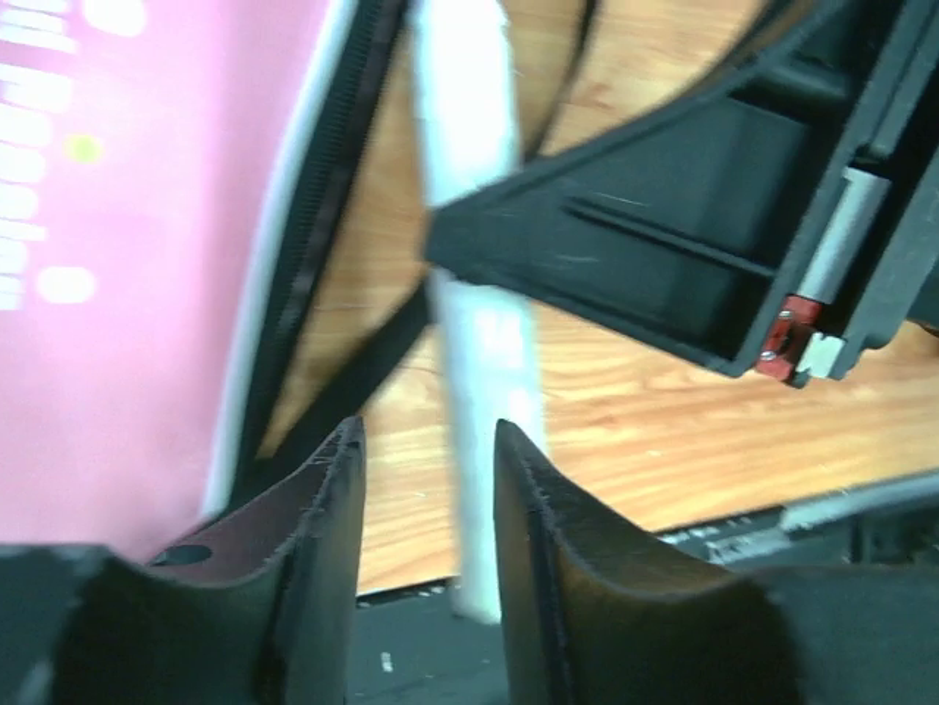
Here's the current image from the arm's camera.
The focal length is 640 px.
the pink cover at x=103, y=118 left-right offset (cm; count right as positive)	-10.2
